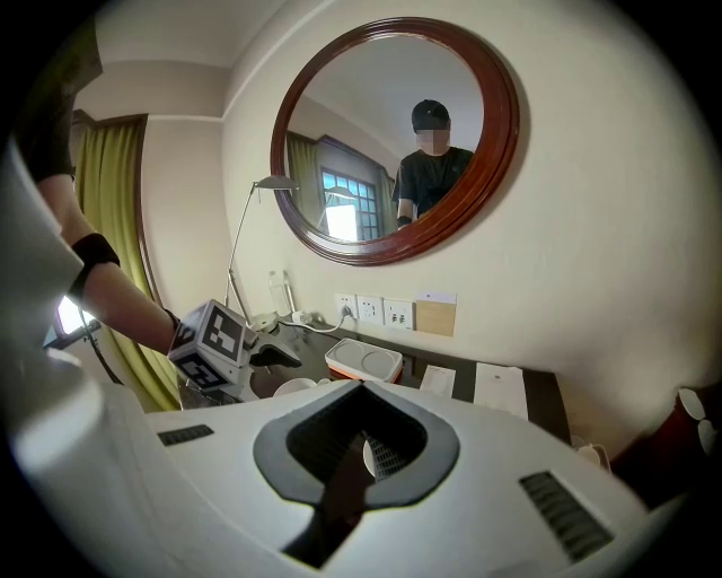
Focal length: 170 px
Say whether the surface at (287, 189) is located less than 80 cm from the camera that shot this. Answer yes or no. yes
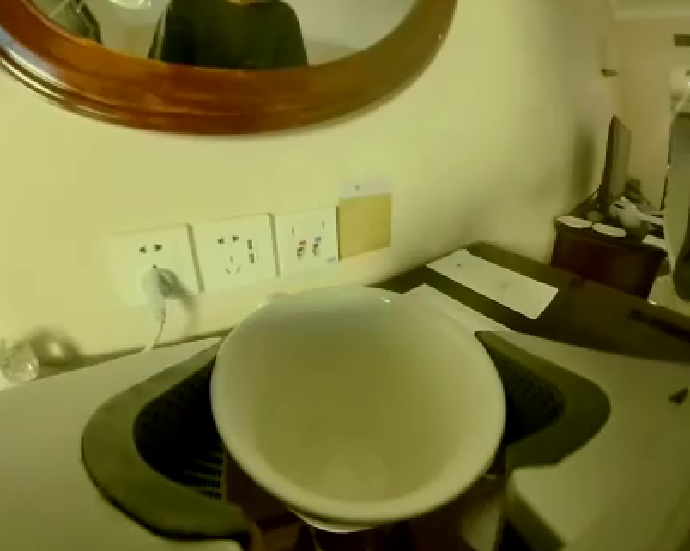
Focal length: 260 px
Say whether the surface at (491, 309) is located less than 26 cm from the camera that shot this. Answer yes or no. no
